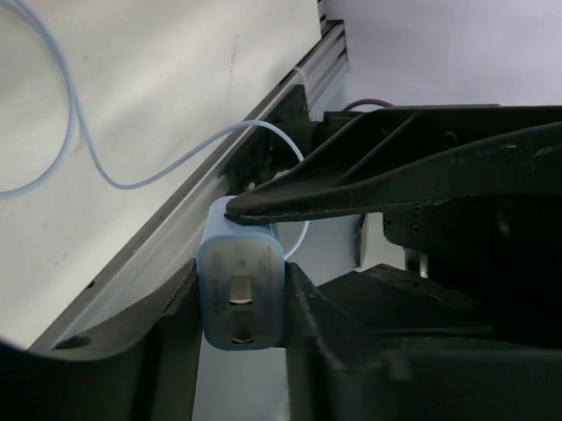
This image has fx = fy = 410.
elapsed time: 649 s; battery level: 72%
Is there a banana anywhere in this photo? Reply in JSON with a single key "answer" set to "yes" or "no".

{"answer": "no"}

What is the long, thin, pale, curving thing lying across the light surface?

It is a thin cable or cord.

what depth is the spot at pixel [343, 240] at

Approx. 87.9 cm.

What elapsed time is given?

649 s

Which of the spot at pixel [55, 169] or the spot at pixel [184, 270] is the shorter distance from the camera?

The spot at pixel [184, 270].

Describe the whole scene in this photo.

A black robotic gripper reaches in from the right, with its finger against a small pale blue block. A thin pale cord curves over a light-coloured surface on the left, which has a raised edge running diagonally. Blurry dark shapes fill the bottom of the view.

